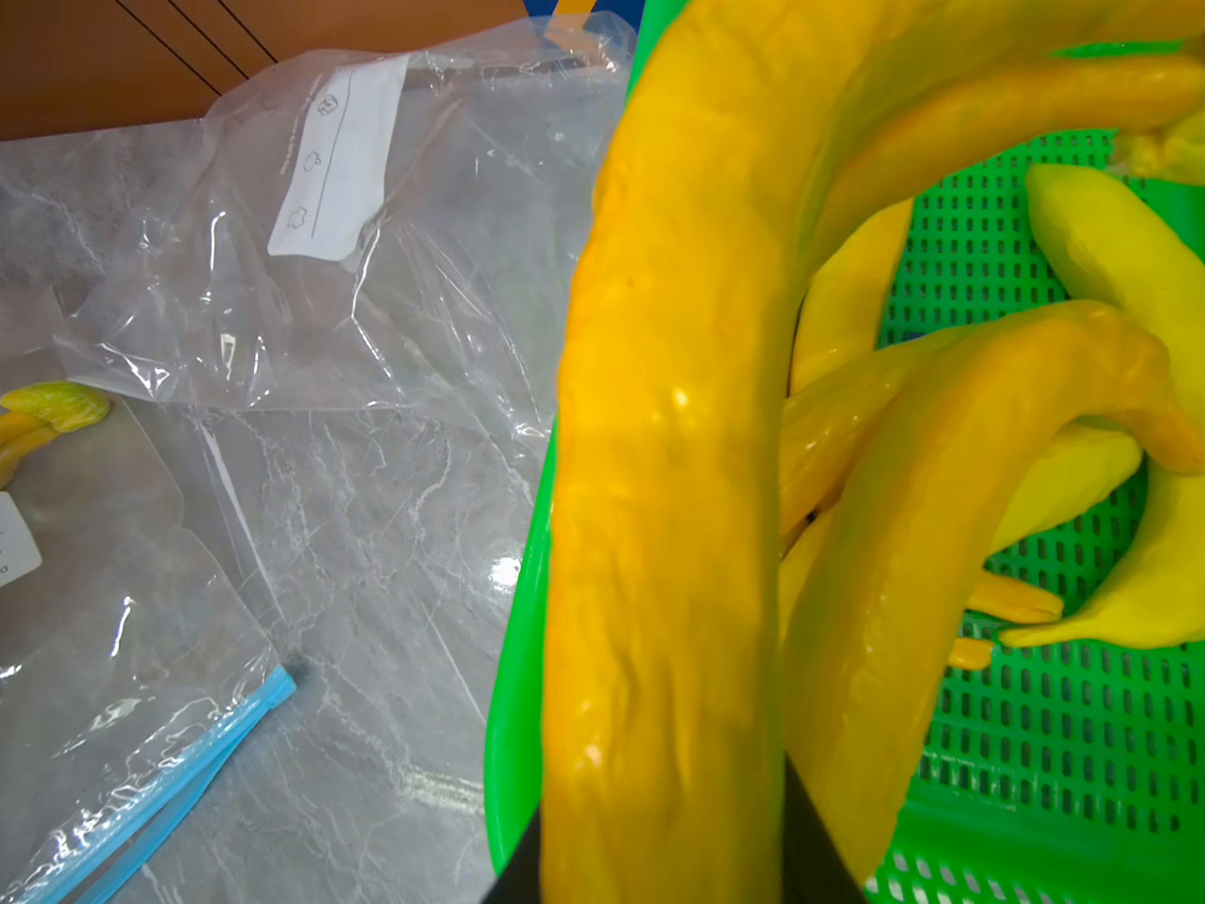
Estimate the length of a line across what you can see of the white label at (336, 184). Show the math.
Physical size ~ 9.0 cm
Edge pixels: (315, 257), (372, 63)
Size in the image = sqrt((372 - 315)**2 + (257 - 63)**2) = 202 px
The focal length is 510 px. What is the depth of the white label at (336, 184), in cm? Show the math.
Distance from the camera = focal length * physical size / size in the image = 510 * 9.0 / 202 = 22.7 cm
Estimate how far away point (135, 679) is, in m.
0.269
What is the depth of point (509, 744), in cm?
13.0
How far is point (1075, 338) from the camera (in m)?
0.140
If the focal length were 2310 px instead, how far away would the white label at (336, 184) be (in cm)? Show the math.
Distance from the camera = focal length * physical size / size in the image = 2310 * 9.0 / 202 = 102.9 cm
